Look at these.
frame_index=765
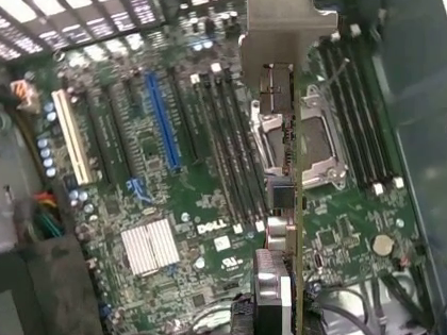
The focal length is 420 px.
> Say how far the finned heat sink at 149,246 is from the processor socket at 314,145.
178 millimeters
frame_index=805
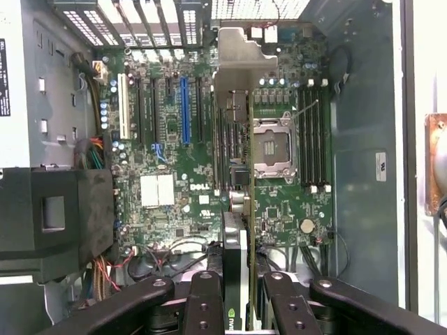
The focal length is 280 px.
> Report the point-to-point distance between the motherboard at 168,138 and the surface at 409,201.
288 millimeters
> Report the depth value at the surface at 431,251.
435 millimeters
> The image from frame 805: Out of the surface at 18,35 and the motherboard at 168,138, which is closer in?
The surface at 18,35
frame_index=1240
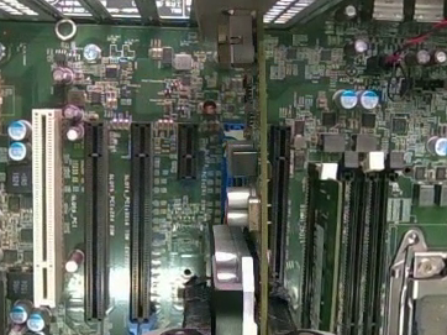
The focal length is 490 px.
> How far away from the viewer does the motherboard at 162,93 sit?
216 millimeters
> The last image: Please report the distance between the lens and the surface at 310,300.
232 millimeters
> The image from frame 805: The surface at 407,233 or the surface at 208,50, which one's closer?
The surface at 407,233
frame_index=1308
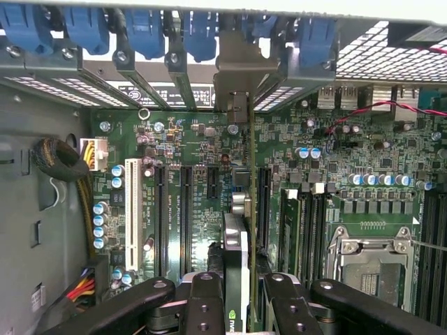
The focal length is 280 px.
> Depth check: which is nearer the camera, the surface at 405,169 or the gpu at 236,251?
The gpu at 236,251
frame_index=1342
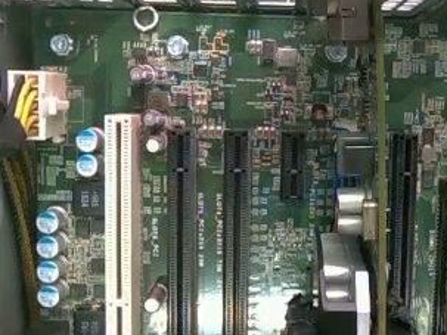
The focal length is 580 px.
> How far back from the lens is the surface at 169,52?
216 millimeters
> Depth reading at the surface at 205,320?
227 millimeters
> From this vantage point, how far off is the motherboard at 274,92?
214 millimeters
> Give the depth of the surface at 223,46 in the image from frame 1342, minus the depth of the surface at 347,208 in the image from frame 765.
-176 millimeters
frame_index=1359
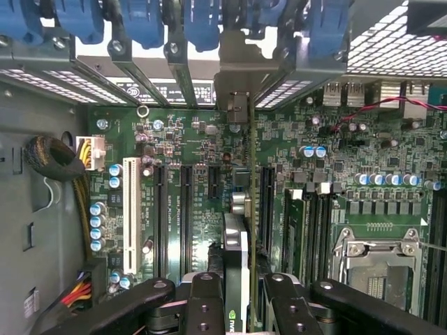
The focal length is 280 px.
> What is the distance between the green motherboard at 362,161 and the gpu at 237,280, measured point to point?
146 millimeters
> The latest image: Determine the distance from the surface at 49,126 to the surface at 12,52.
80 millimeters
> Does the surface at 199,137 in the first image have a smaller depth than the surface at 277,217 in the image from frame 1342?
Nope
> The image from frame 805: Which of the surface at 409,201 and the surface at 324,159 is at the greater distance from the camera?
The surface at 324,159
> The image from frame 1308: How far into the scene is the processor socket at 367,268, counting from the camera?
231 millimeters
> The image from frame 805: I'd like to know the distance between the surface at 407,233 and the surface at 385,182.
51 millimeters
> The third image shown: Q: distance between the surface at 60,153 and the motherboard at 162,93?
52 millimeters
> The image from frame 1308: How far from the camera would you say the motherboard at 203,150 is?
219 millimeters
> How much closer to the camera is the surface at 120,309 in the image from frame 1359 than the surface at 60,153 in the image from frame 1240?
127 millimeters
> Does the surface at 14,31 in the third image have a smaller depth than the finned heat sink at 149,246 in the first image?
Yep
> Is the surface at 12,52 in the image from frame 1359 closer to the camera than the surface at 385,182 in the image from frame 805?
Yep
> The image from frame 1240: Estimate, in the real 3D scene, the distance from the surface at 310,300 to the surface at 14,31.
182 millimeters
